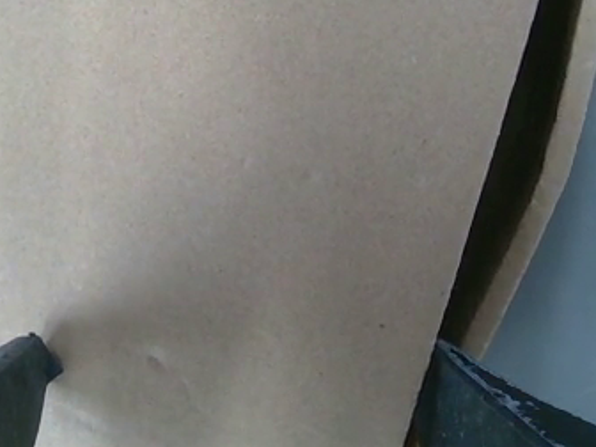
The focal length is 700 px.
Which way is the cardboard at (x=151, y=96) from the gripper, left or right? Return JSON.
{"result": "left"}

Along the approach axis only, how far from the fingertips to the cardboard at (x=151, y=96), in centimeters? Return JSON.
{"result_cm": 3.5}

